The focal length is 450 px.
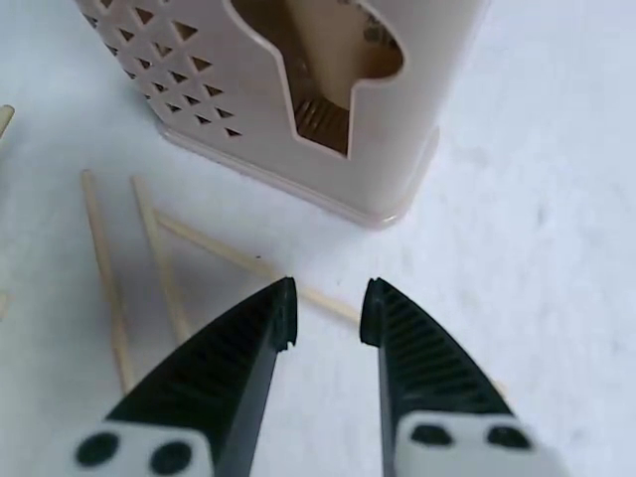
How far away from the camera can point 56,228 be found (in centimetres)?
22.8

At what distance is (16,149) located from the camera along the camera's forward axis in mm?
244

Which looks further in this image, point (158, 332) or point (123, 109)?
point (123, 109)

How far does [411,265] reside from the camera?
213mm

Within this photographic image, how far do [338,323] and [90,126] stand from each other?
0.173 m

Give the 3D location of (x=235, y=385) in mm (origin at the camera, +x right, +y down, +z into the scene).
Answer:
(-19, 29, 90)

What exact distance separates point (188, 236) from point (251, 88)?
94 mm

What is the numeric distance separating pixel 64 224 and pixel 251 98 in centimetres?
13.3

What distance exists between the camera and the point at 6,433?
0.650 ft

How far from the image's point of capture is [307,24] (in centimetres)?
12.1

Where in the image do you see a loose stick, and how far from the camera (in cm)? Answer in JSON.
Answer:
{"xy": [224, 254], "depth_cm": 21.8}

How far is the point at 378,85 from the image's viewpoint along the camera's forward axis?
121 millimetres

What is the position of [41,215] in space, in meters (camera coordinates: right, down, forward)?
(-0.147, -0.012, 0.230)

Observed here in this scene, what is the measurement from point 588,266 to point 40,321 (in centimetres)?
25.9

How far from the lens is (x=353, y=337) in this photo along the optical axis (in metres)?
0.204

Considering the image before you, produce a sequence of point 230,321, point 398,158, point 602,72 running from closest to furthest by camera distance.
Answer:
point 230,321 → point 398,158 → point 602,72

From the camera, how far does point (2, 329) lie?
21.3cm

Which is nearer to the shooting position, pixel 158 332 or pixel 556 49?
pixel 158 332
